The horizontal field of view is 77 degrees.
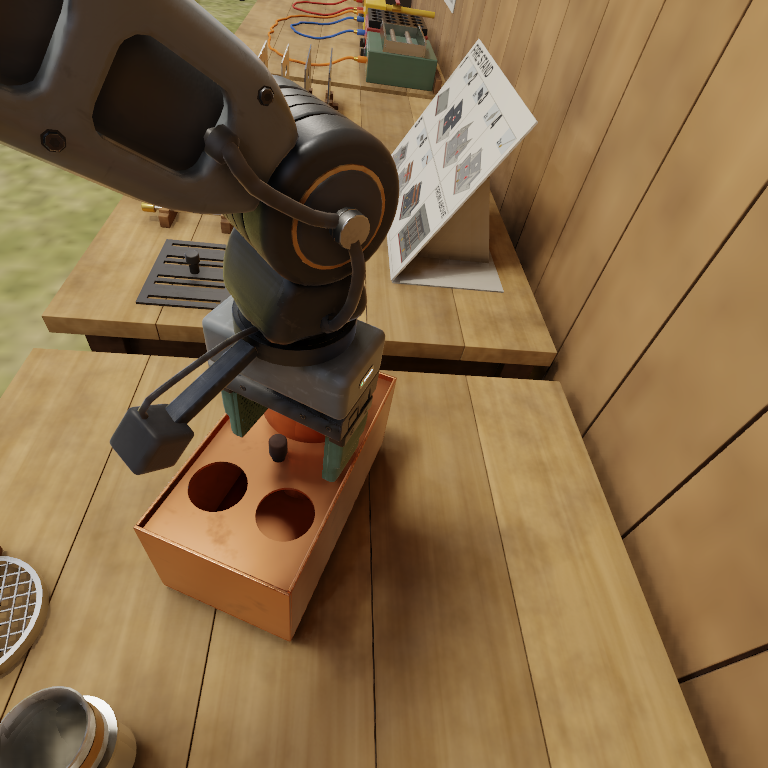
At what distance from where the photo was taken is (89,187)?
7.867ft

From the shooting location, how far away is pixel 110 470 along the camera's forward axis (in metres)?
0.518

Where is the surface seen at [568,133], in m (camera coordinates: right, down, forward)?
(0.297, -0.403, 0.773)

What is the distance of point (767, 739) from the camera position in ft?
1.257

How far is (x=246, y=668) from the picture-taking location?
41.2cm

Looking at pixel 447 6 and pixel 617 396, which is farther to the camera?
pixel 447 6

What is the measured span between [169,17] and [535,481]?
0.559 meters

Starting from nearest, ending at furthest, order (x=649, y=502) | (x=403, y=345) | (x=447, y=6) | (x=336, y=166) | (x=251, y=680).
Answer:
(x=336, y=166) < (x=251, y=680) < (x=649, y=502) < (x=403, y=345) < (x=447, y=6)

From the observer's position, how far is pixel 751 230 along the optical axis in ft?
1.396

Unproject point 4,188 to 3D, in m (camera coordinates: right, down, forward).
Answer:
(-1.808, -0.931, 2.290)

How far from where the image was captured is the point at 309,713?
1.299ft

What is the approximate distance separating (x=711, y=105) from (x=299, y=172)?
51.1 centimetres

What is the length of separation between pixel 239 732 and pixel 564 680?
0.935ft

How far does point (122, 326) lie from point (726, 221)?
70.9 centimetres

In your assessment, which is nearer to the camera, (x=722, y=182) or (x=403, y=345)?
(x=722, y=182)

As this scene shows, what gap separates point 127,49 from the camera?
0.436ft

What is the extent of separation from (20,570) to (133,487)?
11.5 cm

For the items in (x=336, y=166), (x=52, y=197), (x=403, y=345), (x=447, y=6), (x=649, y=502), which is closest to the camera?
(x=336, y=166)

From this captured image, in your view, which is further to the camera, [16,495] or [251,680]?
[16,495]

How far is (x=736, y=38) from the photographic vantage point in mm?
454

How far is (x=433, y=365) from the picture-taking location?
2.542ft

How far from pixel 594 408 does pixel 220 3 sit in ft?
21.937

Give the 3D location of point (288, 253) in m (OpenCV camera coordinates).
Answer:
(-0.039, -0.053, 0.197)
